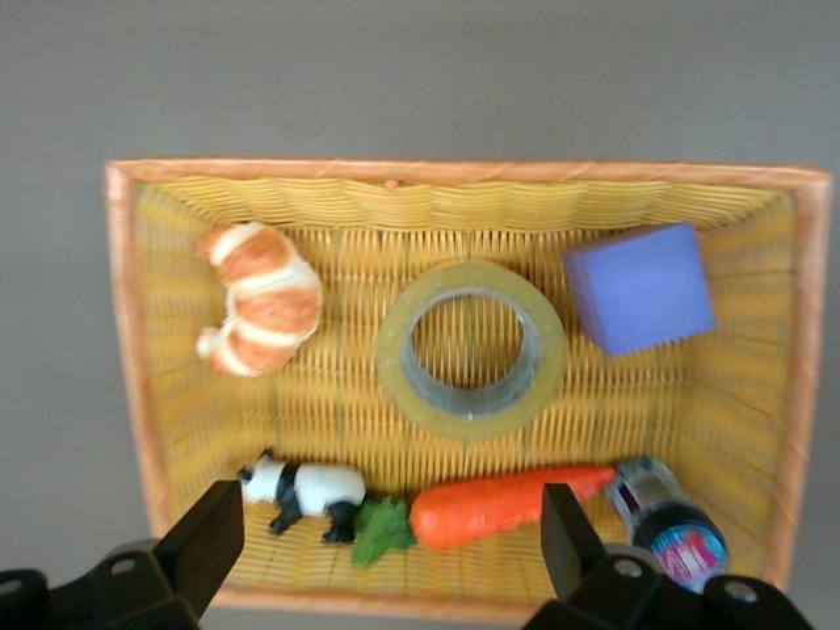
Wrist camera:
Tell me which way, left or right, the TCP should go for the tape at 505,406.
Right
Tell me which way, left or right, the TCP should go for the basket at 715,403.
Right
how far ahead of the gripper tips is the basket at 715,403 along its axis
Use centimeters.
16.9 centimeters
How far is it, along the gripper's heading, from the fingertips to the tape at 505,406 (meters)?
0.153 meters
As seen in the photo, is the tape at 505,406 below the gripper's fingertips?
No
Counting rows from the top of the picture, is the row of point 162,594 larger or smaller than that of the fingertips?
Larger
